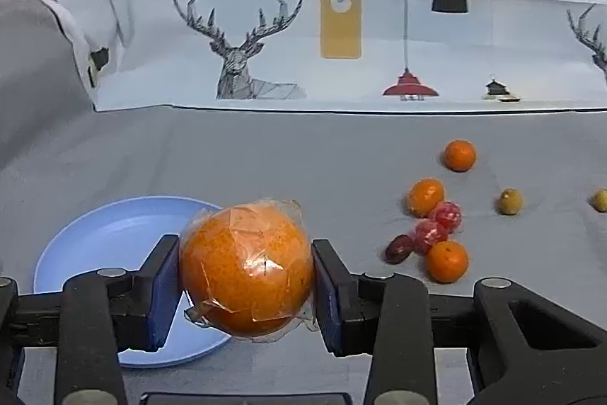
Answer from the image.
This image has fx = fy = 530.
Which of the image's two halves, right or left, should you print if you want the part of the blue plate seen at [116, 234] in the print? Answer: left
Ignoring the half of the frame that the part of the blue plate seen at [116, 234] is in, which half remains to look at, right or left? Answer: right
